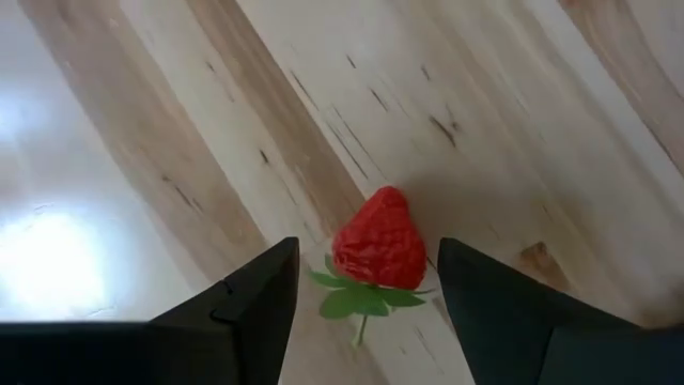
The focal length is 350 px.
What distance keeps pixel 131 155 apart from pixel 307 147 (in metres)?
0.07

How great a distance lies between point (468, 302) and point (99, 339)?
77 mm

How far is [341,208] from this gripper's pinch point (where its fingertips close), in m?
0.02

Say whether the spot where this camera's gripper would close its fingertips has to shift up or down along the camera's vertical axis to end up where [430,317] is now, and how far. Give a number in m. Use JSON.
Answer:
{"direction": "down", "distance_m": 0.022}

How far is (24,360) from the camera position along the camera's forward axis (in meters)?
0.03

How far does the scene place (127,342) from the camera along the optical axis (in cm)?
3.3

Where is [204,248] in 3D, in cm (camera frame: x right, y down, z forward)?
(-5.5, 2.0, 13.4)

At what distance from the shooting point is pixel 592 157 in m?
0.10

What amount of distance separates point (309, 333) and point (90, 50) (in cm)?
13.9

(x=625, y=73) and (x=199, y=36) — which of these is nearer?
(x=625, y=73)

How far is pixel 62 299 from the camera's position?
0.505ft

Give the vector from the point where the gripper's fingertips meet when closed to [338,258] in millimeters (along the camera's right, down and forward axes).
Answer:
(-12, 0, 0)

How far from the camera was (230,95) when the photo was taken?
124mm

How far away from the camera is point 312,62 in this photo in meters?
0.12

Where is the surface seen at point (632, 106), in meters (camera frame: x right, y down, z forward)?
(0.082, -0.026, 0.097)

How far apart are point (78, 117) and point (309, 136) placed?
0.10 m

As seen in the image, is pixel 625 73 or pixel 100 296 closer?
pixel 625 73

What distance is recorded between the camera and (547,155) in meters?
0.10

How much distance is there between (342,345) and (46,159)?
0.479ft

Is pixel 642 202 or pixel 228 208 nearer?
pixel 642 202

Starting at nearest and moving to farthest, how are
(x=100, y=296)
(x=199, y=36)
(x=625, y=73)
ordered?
(x=625, y=73) < (x=199, y=36) < (x=100, y=296)

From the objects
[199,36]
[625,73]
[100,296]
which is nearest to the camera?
[625,73]

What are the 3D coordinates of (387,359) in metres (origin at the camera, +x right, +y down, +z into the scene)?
(0.015, 0.058, 0.123)

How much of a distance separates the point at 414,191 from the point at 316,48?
57 mm

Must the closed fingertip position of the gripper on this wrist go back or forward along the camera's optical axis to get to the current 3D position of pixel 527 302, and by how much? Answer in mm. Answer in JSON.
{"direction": "back", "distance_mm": 43}

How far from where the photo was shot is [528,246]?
10.8 centimetres

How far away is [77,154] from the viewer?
0.466 ft
